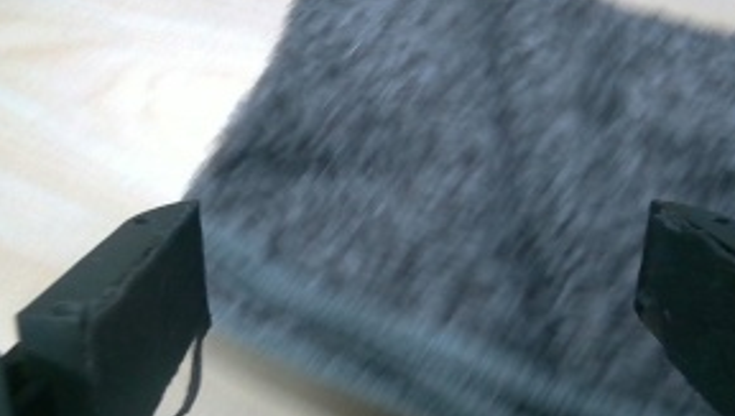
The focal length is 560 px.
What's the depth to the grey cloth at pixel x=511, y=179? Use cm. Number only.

14.2

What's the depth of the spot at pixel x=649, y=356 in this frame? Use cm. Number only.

11.6

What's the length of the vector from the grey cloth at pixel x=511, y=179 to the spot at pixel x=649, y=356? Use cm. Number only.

5.1

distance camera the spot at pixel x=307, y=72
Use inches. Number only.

6.7

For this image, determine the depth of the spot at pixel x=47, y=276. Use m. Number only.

0.157

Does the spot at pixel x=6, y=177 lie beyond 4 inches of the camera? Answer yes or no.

yes

